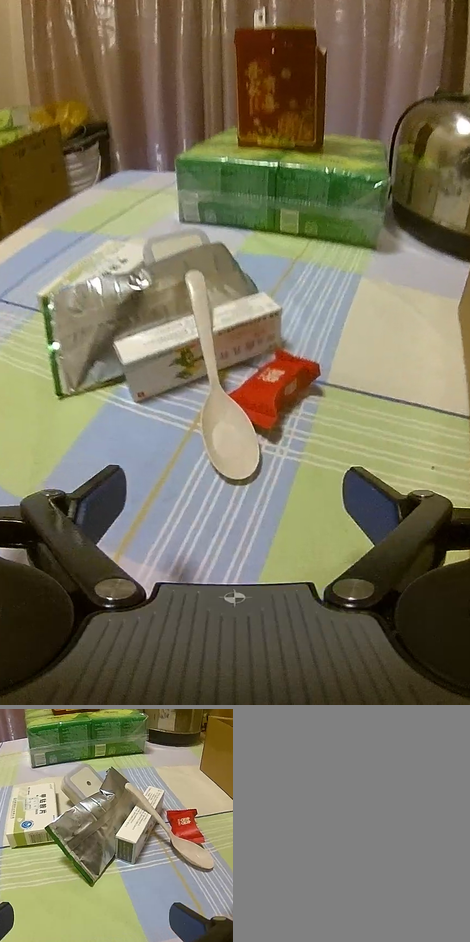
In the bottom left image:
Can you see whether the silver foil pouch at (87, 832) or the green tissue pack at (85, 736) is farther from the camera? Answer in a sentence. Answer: The green tissue pack is further.
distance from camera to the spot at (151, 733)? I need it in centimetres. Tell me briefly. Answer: Depth: 57.5 cm.
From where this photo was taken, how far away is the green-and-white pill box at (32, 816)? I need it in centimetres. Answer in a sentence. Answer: It's 30.7 cm away.
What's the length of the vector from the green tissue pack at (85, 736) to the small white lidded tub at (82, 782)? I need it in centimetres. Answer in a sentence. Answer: That's roughly 16.4 cm.
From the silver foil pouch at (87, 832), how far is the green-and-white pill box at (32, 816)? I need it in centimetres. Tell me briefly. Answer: About 9.4 cm, straight-line.
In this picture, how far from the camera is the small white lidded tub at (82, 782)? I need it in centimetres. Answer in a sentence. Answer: It's roughly 34.4 cm from the lens.
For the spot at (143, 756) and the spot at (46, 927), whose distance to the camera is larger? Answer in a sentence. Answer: The spot at (143, 756), it's more distant.
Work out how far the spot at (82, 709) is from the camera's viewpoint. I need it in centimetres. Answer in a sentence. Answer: I'd say 47.6 cm.
